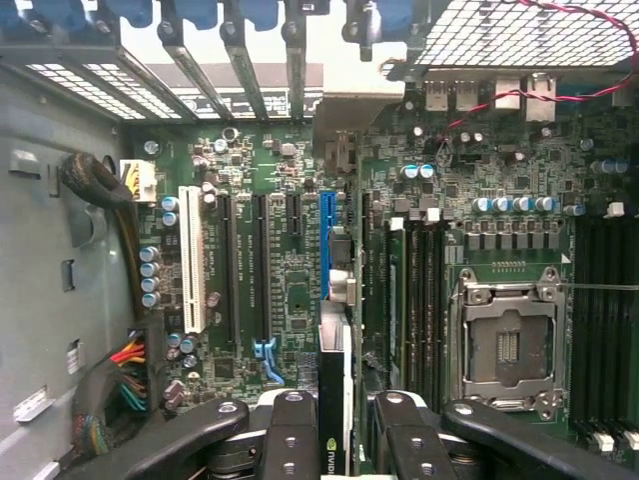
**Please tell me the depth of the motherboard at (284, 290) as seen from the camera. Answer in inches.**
Somewhere near 9.6 inches.

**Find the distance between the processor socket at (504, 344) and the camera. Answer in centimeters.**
Roughly 25.3 centimeters.

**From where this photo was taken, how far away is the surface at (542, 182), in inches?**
Estimated at 9.7 inches.

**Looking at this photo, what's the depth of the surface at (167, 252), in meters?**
Roughly 0.239 meters.

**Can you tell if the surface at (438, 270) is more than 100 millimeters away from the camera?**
Yes

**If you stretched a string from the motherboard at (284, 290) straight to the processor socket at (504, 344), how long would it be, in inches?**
It's about 5.8 inches.

